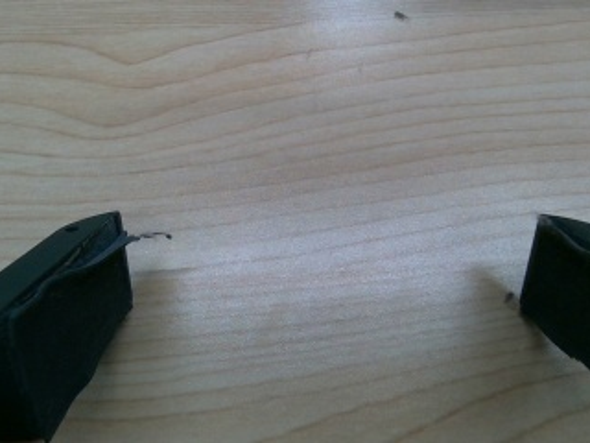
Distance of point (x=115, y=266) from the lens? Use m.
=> 0.077 meters
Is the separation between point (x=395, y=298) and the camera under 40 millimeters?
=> nope
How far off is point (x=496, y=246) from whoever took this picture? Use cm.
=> 10.2 centimeters
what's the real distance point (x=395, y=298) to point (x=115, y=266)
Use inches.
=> 2.5 inches
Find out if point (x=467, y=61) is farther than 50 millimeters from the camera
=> yep
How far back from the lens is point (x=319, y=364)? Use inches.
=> 3.5 inches
